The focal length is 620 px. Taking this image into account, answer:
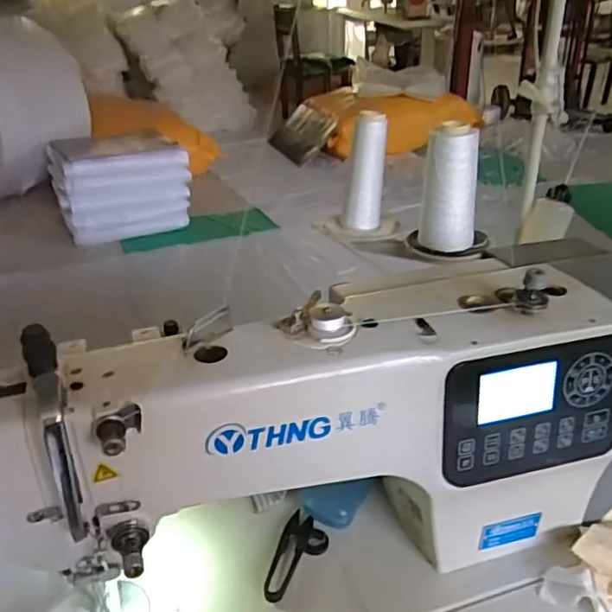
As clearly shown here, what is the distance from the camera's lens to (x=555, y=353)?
1.433 feet

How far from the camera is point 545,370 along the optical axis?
1.451ft

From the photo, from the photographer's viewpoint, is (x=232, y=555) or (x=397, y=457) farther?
(x=232, y=555)

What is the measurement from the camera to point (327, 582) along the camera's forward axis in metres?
0.517

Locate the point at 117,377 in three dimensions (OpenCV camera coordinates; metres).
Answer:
(-0.119, 0.045, 0.393)

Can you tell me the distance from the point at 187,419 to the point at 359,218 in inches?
23.51

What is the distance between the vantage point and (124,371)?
399 millimetres

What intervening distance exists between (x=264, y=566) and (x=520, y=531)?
0.222 meters

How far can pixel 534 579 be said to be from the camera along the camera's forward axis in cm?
52.0

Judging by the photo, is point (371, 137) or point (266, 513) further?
point (371, 137)

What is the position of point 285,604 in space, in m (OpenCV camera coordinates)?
(-0.016, 0.241, 0.501)

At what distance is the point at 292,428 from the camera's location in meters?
0.410

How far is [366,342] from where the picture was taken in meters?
0.427

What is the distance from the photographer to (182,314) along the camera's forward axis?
2933 mm

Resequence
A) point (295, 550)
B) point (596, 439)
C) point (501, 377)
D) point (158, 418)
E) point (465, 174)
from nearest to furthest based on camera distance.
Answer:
point (158, 418)
point (501, 377)
point (596, 439)
point (295, 550)
point (465, 174)

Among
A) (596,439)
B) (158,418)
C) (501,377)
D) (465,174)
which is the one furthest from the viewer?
(465,174)

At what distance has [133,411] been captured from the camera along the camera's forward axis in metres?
0.366

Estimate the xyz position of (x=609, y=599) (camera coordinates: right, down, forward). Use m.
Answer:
(0.239, 0.231, 0.489)

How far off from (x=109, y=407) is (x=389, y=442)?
190 mm

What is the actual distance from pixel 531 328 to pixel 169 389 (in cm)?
25.7

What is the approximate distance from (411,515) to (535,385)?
0.559 ft

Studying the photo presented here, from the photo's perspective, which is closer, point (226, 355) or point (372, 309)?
point (226, 355)

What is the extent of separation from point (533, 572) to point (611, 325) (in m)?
0.228
